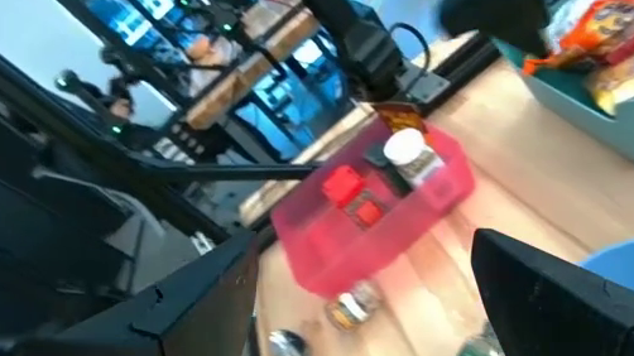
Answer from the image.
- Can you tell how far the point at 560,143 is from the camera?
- Looking through the camera, the point at 560,143 is about 46 cm away.
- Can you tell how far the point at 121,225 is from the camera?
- Looking through the camera, the point at 121,225 is about 373 cm away.
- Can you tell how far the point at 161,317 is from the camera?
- Looking through the camera, the point at 161,317 is about 6 cm away.
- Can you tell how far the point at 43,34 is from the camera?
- Looking through the camera, the point at 43,34 is about 390 cm away.
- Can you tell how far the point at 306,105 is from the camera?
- Looking through the camera, the point at 306,105 is about 294 cm away.
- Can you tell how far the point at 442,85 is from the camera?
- Looking through the camera, the point at 442,85 is about 64 cm away.
